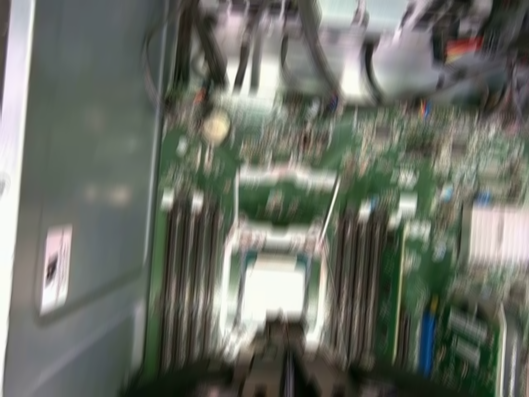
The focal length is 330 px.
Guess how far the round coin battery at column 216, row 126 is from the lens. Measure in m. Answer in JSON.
{"value_m": 0.234}
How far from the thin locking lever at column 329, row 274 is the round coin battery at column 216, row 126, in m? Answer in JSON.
{"value_m": 0.133}
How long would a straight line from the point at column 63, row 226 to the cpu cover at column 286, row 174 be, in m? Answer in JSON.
{"value_m": 0.147}
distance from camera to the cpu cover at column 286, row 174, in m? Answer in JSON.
{"value_m": 0.238}
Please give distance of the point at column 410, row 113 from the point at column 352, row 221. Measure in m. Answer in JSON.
{"value_m": 0.092}
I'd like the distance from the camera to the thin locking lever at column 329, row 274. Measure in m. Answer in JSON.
{"value_m": 0.234}
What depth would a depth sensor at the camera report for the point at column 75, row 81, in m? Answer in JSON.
{"value_m": 0.132}
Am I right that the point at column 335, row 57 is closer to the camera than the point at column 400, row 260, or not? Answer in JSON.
{"value": false}
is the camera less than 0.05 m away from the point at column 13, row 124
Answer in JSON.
{"value": false}
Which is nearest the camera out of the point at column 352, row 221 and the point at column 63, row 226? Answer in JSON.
{"value": "point at column 63, row 226"}
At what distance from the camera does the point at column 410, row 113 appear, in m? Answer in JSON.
{"value_m": 0.241}
